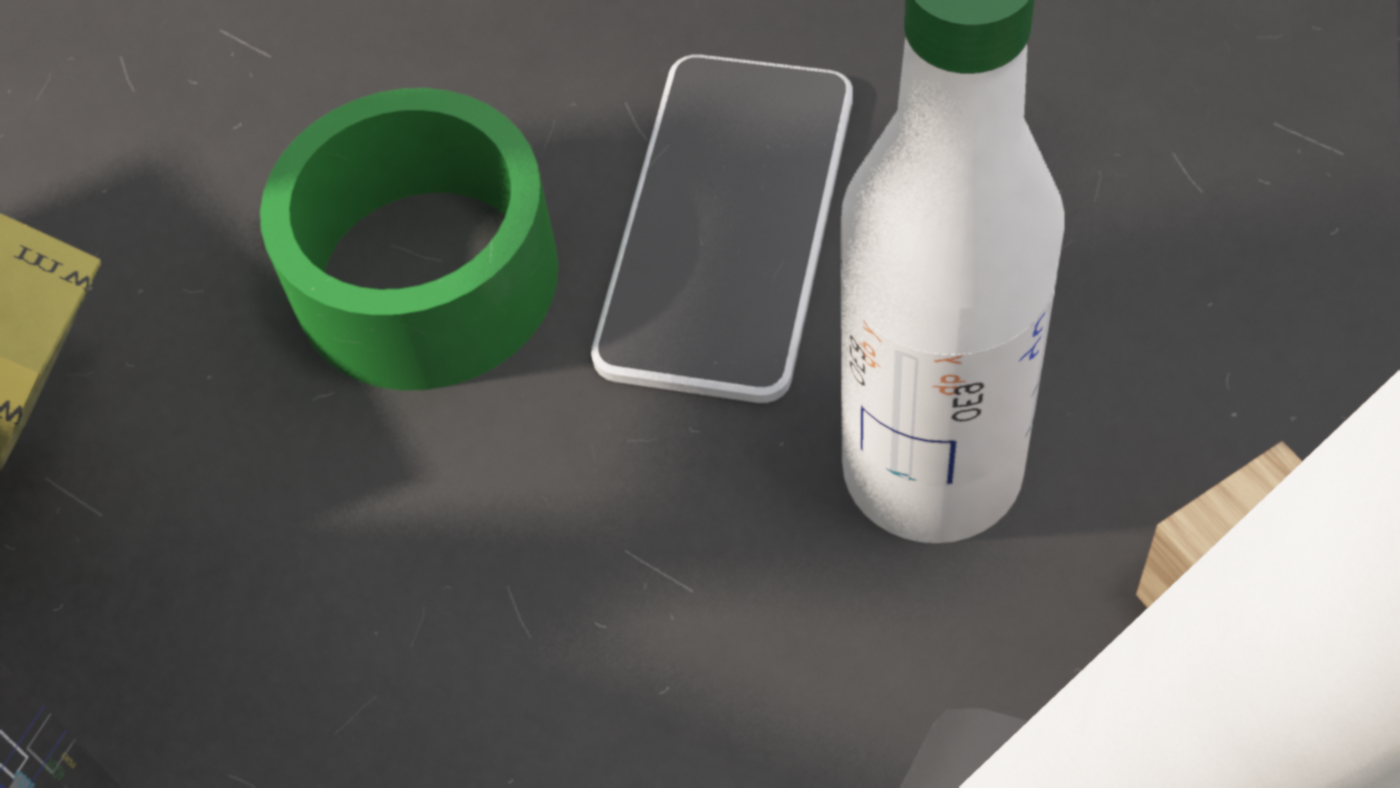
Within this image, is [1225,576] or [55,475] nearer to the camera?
[1225,576]

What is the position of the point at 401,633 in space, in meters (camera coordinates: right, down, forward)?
(-0.096, 0.077, 0.617)

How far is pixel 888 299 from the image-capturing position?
0.51m

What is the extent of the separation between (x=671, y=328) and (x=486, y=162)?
0.297 feet

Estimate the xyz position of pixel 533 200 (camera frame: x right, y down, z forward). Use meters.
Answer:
(-0.056, -0.065, 0.644)

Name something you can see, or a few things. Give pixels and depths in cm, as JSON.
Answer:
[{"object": "bottle", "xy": [948, 280], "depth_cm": 49.8}]

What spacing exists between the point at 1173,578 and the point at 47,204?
1.418 ft

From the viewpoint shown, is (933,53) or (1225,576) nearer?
(1225,576)

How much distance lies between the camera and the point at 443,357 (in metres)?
0.65

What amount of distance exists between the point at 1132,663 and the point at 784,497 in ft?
1.09

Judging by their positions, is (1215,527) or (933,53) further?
(1215,527)

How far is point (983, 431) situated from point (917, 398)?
0.03 m

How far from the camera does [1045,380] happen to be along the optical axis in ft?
2.13

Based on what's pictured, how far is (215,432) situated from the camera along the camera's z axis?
661 millimetres

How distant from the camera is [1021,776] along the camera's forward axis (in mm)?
363

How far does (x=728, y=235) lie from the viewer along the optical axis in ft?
2.23

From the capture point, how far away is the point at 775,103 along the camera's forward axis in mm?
710

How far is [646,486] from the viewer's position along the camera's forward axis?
63.9 centimetres
